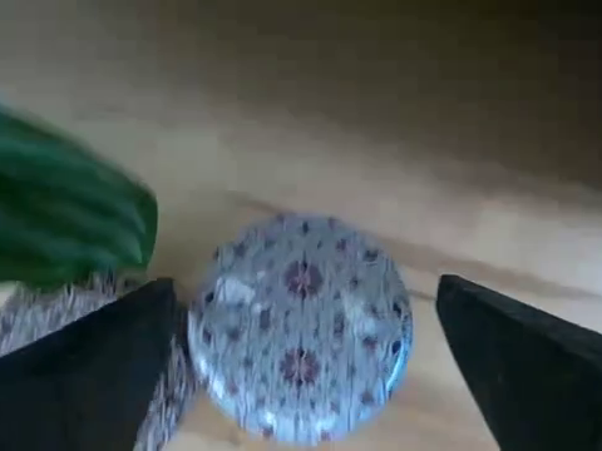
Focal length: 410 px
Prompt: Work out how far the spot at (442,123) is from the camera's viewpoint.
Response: approximately 15.7 cm

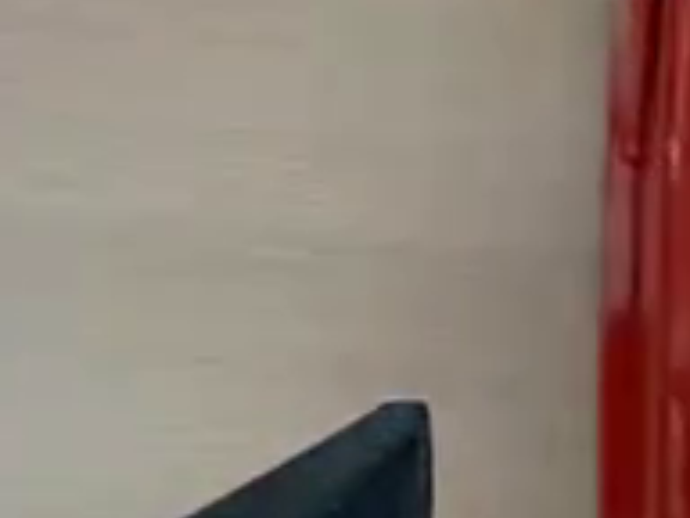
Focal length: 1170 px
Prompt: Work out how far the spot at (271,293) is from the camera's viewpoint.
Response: approximately 18.3 cm

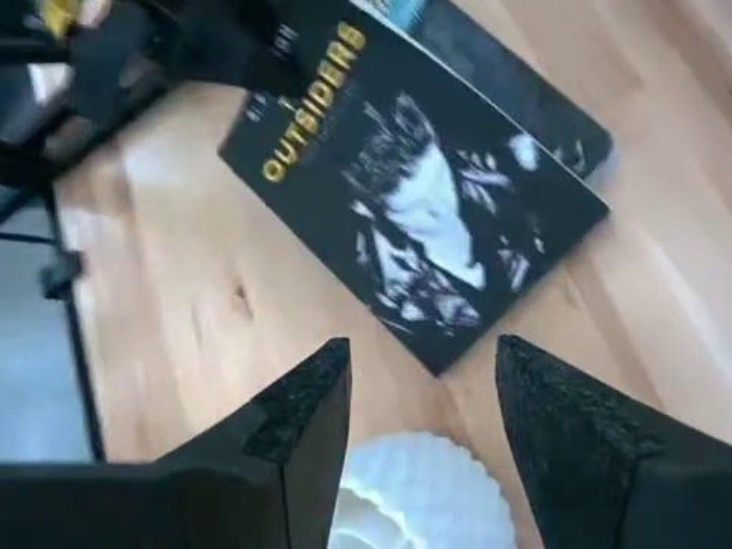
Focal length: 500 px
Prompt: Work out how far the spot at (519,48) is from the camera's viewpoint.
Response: approximately 31.2 cm

